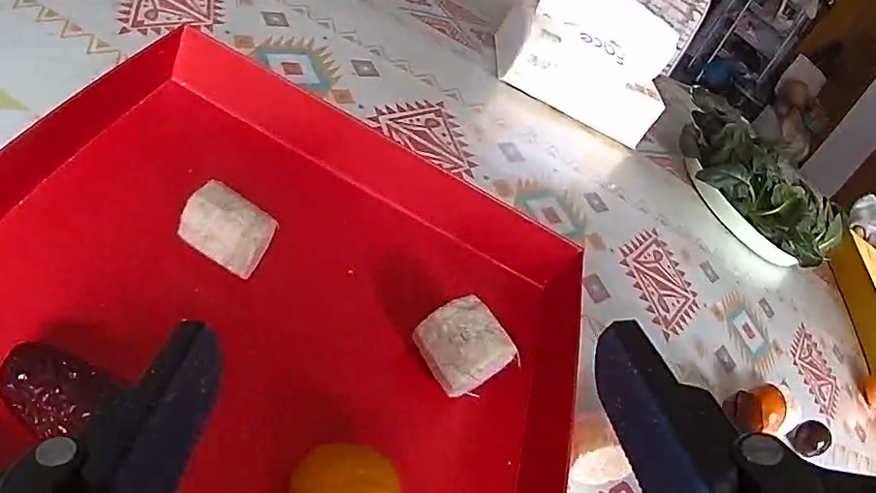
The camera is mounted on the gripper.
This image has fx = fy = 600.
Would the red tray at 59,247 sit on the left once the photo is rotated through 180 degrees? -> No.
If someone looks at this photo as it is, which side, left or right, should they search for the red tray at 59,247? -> Left.
